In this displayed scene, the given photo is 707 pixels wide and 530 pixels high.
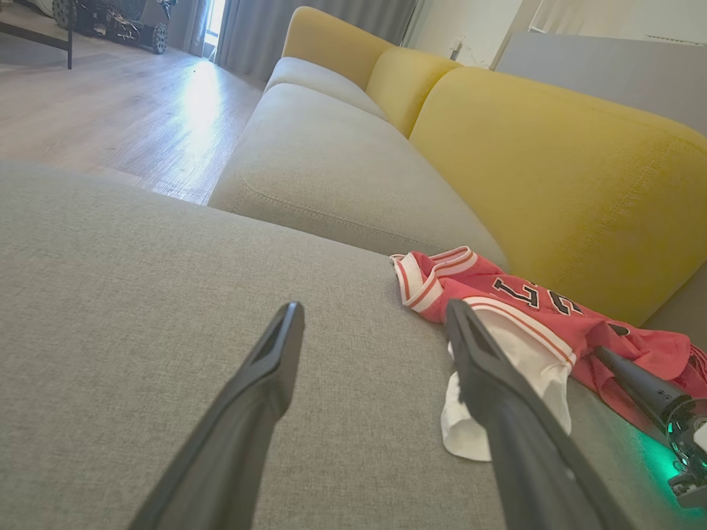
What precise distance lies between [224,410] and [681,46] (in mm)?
1272

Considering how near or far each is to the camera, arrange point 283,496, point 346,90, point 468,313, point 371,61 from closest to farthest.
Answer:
point 468,313
point 283,496
point 346,90
point 371,61

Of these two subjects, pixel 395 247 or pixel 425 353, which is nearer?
pixel 425 353

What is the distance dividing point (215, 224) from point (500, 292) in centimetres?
29.8

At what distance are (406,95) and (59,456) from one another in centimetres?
184.0

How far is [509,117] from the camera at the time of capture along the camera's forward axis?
3.015 ft

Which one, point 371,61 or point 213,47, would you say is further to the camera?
point 213,47

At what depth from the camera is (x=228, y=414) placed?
6.8cm

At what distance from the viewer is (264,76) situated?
3322 millimetres

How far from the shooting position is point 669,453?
271 millimetres

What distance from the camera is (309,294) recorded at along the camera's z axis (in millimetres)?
297

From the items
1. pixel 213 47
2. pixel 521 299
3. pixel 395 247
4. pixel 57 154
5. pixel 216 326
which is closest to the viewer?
pixel 216 326

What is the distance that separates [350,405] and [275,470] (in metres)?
0.059

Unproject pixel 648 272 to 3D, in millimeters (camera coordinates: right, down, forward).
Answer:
(561, 14, 645)

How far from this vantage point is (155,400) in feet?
0.597

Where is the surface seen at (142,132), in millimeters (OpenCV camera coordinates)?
(-804, -505, 1417)

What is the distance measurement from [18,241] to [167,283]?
10.2 cm

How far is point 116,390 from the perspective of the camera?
18.0 centimetres

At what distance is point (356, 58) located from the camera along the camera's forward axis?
2.517 meters

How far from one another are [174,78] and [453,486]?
2.700 m

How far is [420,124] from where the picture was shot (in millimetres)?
1481

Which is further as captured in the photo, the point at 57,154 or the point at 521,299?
the point at 57,154

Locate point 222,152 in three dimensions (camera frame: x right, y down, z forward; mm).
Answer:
(-548, -472, 1558)
